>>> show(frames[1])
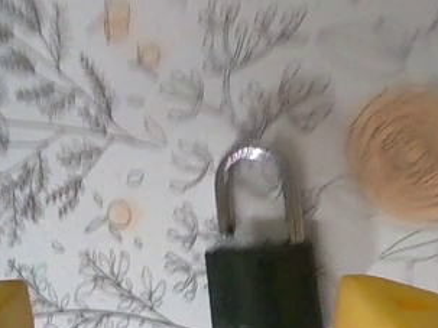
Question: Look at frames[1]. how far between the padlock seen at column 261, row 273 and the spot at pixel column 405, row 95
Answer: I'd say 66 mm.

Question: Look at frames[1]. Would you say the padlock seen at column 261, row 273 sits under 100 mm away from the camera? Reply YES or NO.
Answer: NO

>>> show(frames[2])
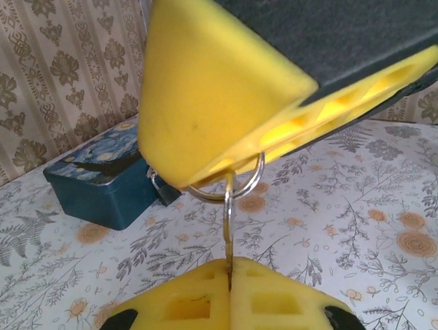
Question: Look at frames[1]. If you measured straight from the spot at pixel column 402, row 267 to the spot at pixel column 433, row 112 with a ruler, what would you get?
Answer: 45 mm or so.

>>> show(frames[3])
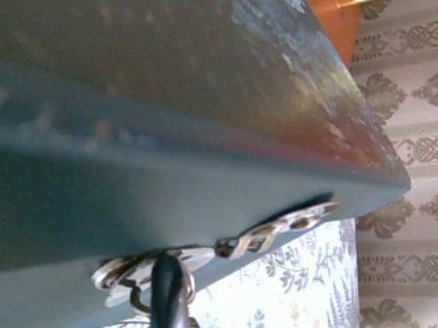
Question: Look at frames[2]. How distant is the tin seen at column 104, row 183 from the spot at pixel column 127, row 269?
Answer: I get 105 mm.

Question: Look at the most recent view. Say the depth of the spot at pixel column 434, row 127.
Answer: 669 mm.

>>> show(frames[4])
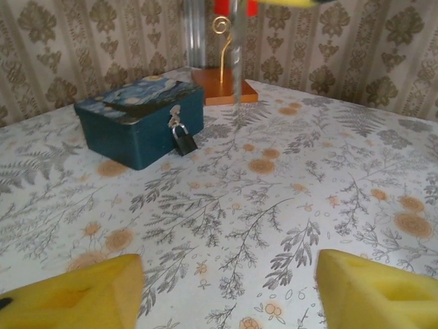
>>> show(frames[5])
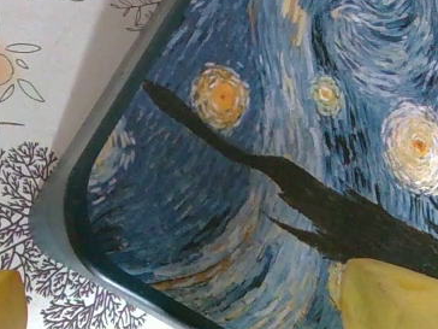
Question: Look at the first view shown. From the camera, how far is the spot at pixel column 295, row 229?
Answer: Depth: 174 mm.

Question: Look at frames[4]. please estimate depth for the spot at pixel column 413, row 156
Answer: Somewhere near 439 mm.

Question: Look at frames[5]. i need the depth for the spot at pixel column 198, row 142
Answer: About 113 mm from the camera.

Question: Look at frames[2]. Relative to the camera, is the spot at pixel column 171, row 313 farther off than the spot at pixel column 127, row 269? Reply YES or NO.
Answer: NO

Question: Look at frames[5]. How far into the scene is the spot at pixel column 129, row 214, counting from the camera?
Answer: Somewhere near 101 mm.

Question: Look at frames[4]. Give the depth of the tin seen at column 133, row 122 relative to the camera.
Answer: Estimated at 361 mm.

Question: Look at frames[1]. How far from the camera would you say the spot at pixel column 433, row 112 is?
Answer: Estimated at 163 mm.

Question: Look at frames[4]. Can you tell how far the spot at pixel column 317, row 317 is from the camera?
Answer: It's roughly 230 mm from the lens.

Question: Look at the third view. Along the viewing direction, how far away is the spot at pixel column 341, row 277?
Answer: 559 mm or so.

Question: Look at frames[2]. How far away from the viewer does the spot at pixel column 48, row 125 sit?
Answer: About 622 mm.

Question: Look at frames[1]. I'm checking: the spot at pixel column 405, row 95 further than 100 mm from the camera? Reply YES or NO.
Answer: YES

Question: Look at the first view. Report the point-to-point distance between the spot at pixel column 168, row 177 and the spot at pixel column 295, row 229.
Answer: Just about 45 mm.

